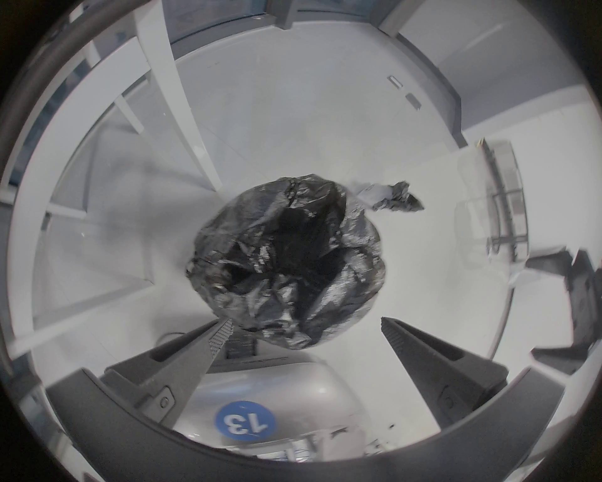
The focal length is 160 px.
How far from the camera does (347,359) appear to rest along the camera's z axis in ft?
1.66

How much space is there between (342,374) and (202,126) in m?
0.98

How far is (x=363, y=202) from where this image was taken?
20.98 inches

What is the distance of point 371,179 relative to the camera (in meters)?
0.54

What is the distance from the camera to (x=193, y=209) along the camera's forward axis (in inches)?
14.92

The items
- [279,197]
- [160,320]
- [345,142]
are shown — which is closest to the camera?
[279,197]

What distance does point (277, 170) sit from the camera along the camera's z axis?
17.66 inches

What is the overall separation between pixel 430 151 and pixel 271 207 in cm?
102.1

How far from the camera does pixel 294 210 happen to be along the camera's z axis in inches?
8.35

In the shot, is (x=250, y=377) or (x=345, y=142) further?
(x=345, y=142)

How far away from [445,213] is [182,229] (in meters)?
1.13

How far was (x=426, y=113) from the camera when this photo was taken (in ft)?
2.38

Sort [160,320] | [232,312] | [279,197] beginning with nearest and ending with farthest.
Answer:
[232,312] → [279,197] → [160,320]

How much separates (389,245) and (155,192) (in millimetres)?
775

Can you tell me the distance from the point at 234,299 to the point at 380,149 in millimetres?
710

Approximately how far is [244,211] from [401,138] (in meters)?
0.83

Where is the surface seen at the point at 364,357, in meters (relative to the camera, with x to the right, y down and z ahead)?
(0.247, 0.451, 0.527)

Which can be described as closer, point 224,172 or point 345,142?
point 224,172

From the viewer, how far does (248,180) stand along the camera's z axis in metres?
0.42

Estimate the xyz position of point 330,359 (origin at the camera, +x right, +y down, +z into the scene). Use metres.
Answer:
(0.102, 0.410, 0.485)

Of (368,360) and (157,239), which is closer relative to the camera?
(157,239)

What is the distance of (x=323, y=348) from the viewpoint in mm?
478

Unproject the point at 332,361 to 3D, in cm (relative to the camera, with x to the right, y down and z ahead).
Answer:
(11.0, 42.3, 48.8)
